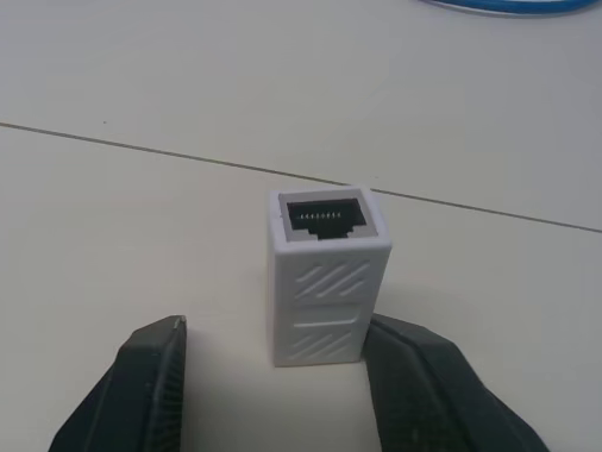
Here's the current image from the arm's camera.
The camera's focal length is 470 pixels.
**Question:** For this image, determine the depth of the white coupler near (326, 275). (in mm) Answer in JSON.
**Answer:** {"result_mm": 83}

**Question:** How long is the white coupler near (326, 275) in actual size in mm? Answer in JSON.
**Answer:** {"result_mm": 36}

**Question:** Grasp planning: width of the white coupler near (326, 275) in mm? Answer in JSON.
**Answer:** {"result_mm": 21}

